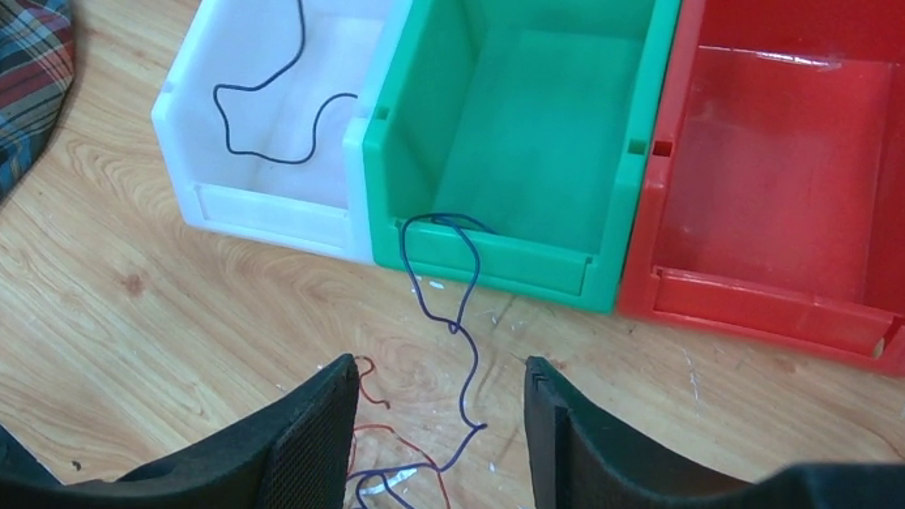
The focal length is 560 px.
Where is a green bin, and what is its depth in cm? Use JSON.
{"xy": [506, 142], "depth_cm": 32.1}
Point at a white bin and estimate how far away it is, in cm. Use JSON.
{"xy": [287, 205], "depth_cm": 28.8}
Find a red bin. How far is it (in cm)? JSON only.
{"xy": [822, 234], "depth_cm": 27.3}
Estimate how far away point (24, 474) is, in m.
0.345
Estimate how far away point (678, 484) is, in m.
0.067
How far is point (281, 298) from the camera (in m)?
0.327
